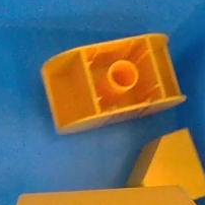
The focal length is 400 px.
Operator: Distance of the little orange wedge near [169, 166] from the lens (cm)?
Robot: Around 17.9 cm.
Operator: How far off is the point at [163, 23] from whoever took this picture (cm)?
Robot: Around 20.9 cm.
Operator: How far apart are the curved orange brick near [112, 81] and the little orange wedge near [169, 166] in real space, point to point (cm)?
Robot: Around 4.6 cm.
